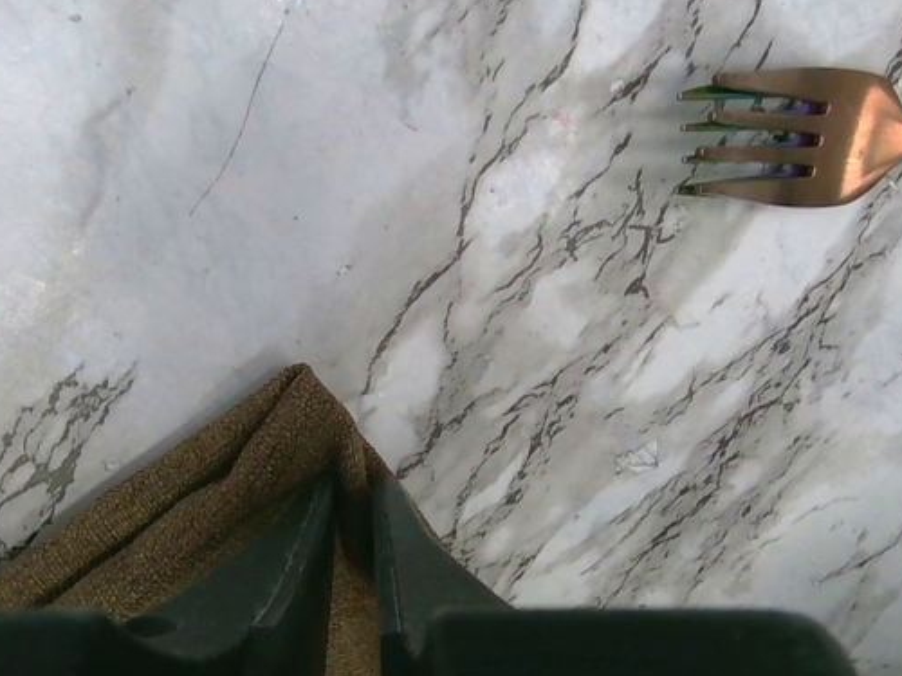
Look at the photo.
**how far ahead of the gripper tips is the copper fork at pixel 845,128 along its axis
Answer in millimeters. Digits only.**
52

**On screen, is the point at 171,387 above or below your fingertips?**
Above.

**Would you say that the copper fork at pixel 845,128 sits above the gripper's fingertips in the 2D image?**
Yes.

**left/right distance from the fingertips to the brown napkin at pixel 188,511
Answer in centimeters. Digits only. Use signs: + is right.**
-3.2

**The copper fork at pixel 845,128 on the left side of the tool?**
No.

